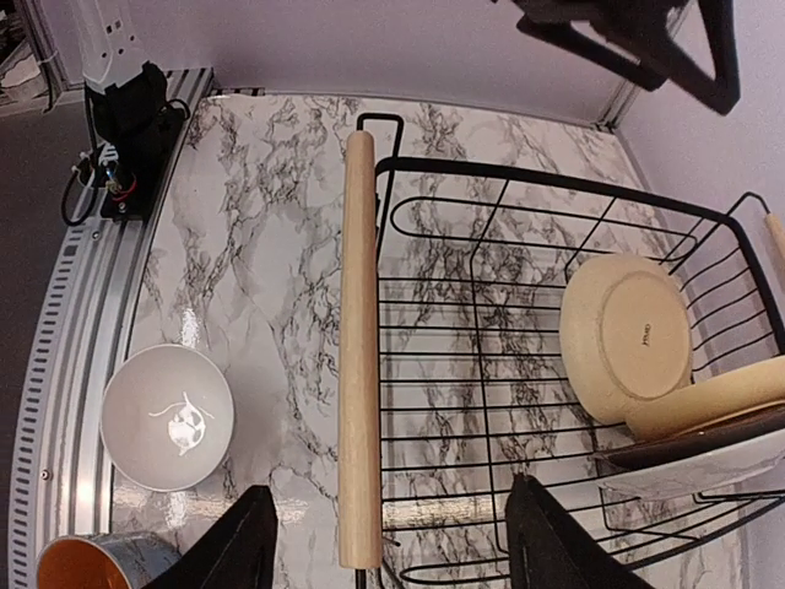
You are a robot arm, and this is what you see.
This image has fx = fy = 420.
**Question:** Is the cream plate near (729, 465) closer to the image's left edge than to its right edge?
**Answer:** No

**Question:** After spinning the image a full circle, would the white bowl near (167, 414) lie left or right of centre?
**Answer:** Left

